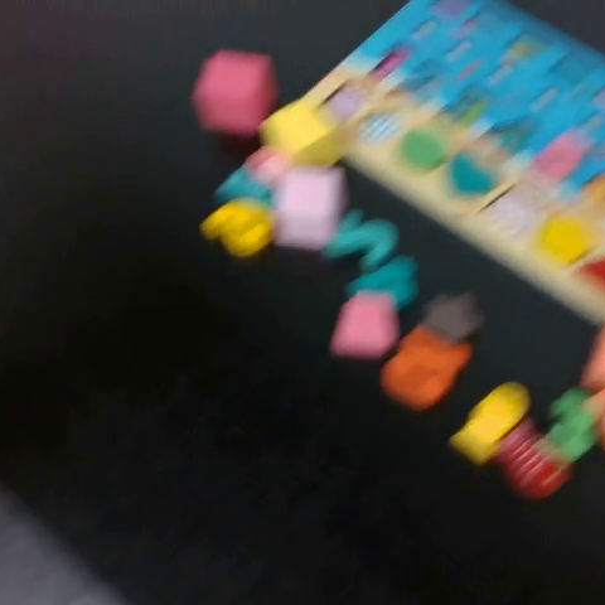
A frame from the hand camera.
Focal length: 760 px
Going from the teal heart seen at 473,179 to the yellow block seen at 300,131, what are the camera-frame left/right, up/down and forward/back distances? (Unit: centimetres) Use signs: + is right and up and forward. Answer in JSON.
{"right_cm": -10.7, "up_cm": 3.1, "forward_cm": 0.8}
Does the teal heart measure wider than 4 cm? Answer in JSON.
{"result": false}
